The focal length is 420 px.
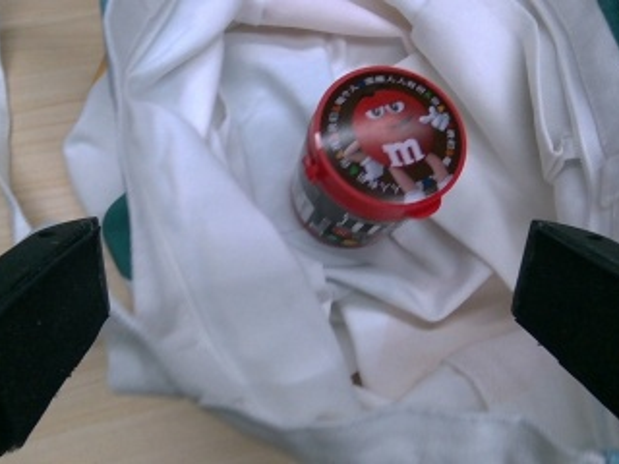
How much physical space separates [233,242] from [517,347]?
132mm

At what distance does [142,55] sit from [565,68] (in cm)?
20.6

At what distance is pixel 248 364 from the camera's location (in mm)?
157

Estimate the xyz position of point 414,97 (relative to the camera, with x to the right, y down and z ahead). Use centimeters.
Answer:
(4.4, -5.6, 17.9)

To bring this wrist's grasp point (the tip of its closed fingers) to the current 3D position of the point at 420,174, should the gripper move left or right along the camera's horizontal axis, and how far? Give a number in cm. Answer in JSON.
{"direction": "right", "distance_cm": 4.2}

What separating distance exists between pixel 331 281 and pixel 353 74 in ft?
0.31

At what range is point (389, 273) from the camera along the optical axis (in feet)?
0.74

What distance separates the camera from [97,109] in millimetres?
224

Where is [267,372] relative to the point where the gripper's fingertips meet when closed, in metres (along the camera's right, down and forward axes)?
(-0.018, 0.051, 0.044)

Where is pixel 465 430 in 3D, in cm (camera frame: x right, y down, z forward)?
(4.5, 5.8, 12.5)

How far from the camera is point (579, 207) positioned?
0.620 feet

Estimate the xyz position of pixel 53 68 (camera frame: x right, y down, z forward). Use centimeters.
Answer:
(-16.0, -10.2, 25.1)

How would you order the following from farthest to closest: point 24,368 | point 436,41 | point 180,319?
point 436,41
point 180,319
point 24,368

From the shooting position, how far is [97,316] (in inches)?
3.30

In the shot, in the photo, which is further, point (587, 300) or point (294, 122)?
point (294, 122)

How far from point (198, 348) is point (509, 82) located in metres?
0.21

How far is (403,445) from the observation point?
0.13 m

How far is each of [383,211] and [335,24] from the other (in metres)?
0.15

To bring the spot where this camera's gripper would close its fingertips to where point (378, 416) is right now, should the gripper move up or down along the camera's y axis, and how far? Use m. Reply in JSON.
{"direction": "down", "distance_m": 0.052}

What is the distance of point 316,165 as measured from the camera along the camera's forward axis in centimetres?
17.2

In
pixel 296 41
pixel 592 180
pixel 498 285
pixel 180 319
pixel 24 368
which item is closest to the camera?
pixel 24 368

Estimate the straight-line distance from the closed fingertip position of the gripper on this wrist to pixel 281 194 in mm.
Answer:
133

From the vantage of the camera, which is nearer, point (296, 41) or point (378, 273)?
point (378, 273)

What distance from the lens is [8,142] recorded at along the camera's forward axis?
0.759ft

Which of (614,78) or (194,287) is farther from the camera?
(614,78)

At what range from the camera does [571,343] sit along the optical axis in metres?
0.08

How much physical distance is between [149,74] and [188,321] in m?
0.12
